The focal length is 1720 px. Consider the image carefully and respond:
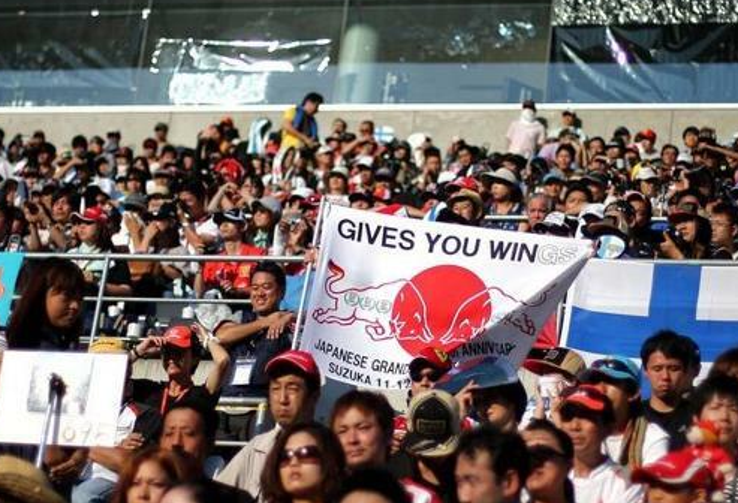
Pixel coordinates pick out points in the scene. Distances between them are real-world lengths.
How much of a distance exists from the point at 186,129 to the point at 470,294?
14.4m

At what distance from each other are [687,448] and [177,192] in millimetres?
10619

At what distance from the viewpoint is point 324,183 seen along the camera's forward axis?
17.5 meters

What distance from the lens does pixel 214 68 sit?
2502 cm

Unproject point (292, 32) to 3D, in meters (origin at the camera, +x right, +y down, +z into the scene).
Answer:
(-1.11, -3.20, 25.22)

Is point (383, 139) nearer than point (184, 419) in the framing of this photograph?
No

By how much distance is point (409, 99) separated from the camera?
77.9ft

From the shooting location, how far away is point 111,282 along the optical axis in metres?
13.1

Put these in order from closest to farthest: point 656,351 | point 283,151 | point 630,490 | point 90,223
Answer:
point 630,490
point 656,351
point 90,223
point 283,151

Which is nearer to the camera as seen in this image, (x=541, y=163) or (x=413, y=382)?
(x=413, y=382)

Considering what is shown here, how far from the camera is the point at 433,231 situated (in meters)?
10.7

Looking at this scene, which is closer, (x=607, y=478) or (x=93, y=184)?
(x=607, y=478)

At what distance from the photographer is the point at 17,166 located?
21186mm

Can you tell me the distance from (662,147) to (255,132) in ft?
18.5

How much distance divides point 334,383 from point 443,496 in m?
2.68

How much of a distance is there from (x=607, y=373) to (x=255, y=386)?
303 centimetres

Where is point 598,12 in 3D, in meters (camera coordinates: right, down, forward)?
(3.15, -3.29, 23.77)

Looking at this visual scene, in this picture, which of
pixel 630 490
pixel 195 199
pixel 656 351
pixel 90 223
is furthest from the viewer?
pixel 195 199

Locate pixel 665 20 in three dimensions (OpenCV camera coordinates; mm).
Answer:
(3973, -3099, 23142)

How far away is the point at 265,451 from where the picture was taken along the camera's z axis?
26.3 ft

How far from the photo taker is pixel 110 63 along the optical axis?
25407 mm

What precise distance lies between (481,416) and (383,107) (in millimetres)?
15314

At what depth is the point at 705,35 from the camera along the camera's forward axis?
74.7 feet
